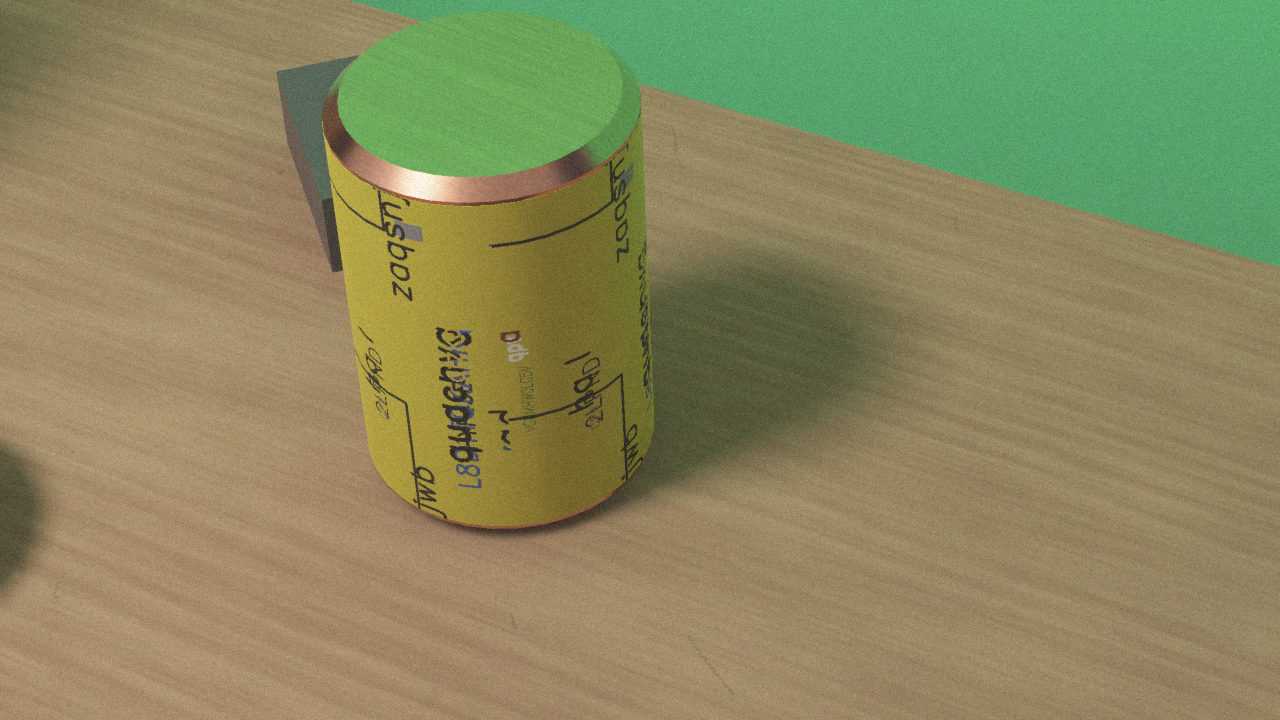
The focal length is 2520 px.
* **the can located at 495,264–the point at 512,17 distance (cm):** 7.0
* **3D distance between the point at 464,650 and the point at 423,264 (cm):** 9.5
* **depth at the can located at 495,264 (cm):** 56.9
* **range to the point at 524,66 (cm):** 58.9
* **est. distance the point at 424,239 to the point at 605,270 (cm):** 4.5
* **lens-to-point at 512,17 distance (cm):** 60.4
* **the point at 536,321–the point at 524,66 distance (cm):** 6.0
